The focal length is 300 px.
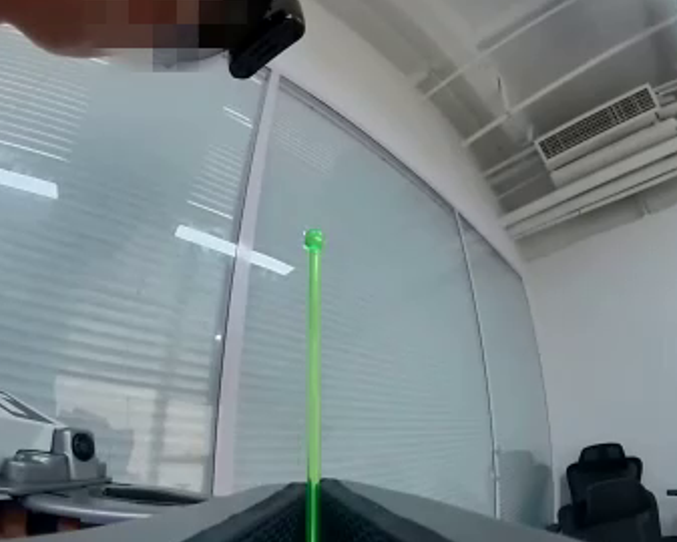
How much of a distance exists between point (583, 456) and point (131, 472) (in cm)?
248.8

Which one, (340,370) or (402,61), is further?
(402,61)

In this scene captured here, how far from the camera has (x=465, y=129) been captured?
2430 millimetres

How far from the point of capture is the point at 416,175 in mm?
1405

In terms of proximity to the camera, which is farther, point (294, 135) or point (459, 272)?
point (459, 272)

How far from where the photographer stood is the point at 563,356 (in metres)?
1.975

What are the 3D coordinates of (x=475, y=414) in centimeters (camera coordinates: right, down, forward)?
(51.6, 51.2, 99.2)

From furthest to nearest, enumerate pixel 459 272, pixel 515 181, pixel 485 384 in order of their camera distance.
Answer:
pixel 515 181, pixel 459 272, pixel 485 384

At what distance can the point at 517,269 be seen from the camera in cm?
214.0

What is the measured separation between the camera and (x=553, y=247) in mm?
2351

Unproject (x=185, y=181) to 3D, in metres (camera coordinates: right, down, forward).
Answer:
(-0.312, -0.195, 0.594)

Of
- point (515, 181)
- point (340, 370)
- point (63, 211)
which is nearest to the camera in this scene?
point (63, 211)

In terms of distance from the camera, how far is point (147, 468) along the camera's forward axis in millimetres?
335

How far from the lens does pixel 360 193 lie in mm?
1017

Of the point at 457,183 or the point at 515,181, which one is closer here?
the point at 457,183

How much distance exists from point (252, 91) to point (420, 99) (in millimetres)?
1666

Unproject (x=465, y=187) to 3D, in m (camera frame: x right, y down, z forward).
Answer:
(0.808, -0.552, 1.913)

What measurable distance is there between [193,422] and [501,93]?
2.590 metres

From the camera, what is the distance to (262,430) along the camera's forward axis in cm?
47.6

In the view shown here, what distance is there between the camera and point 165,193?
0.553 meters

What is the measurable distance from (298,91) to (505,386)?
151.7 centimetres

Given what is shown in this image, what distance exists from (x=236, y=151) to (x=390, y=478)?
887mm

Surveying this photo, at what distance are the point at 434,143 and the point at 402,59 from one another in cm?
72.0
